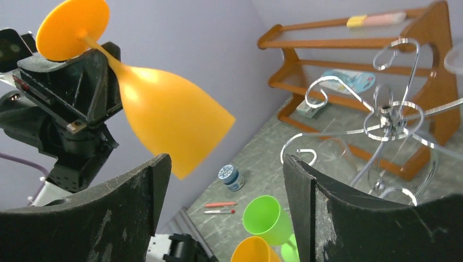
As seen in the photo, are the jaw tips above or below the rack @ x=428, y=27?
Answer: below
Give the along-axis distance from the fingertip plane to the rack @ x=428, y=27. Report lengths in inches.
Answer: 11.6 inches
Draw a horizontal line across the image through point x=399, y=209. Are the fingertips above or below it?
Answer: above
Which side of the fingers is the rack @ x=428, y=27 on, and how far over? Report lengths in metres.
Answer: right 0.320 metres
